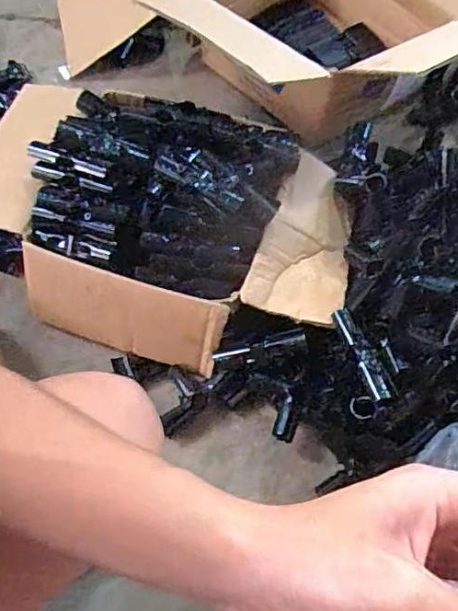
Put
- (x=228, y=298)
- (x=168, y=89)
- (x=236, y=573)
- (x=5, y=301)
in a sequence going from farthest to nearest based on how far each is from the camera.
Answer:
(x=168, y=89) > (x=5, y=301) > (x=228, y=298) > (x=236, y=573)

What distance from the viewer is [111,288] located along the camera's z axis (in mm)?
748

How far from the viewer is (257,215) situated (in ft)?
2.420

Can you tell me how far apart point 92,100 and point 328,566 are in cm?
77.5

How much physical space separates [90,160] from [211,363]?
33.0 centimetres

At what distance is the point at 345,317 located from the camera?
0.730 m

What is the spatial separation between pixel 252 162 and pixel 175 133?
0.125m

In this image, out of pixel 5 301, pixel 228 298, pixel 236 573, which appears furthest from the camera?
pixel 5 301

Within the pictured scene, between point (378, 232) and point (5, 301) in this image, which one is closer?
point (378, 232)

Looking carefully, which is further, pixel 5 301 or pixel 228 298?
pixel 5 301

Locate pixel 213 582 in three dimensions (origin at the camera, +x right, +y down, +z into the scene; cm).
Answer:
(-0.7, 12.2, 24.1)

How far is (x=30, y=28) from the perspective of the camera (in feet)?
3.755

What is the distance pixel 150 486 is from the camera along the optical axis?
0.257 m

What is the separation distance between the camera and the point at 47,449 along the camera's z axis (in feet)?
0.903

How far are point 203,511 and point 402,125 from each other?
925 mm

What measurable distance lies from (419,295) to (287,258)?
0.177 meters

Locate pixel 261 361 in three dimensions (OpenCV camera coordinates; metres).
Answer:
(0.044, 0.076, 0.750)

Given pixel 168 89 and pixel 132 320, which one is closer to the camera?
pixel 132 320

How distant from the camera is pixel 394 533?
0.767 ft

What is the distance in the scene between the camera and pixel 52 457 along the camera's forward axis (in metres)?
0.271

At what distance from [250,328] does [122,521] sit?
0.492 metres

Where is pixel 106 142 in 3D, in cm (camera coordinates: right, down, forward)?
(-17.1, -22.7, 75.0)

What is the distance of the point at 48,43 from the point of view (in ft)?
3.830
